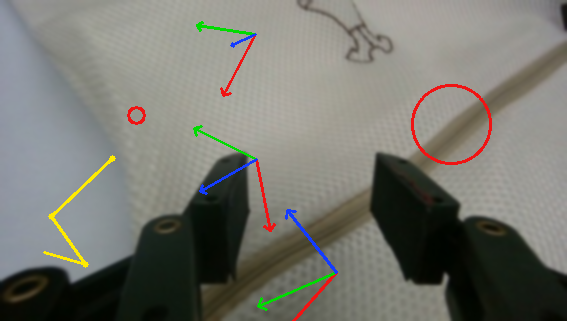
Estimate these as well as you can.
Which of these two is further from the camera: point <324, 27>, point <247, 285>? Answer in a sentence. When point <324, 27> and point <247, 285> are compared by camera distance, the farther is point <324, 27>.
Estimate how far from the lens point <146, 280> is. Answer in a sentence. Point <146, 280> lies at roughly 5.2cm from the camera.
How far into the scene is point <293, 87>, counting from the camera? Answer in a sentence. The depth at point <293, 87> is 19.1cm.
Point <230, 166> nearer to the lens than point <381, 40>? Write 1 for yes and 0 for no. 1
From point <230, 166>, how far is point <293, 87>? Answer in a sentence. A string stretched from point <230, 166> to point <293, 87> would measure 11.5cm.
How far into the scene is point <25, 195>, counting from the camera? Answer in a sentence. Seen from the camera, point <25, 195> lies at a depth of 13.7cm.
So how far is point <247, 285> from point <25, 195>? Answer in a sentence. The Euclidean distance from point <247, 285> to point <25, 195> measures 12.0cm.
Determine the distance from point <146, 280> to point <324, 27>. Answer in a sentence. The 3D distance between point <146, 280> and point <324, 27> comes to 20.9cm.
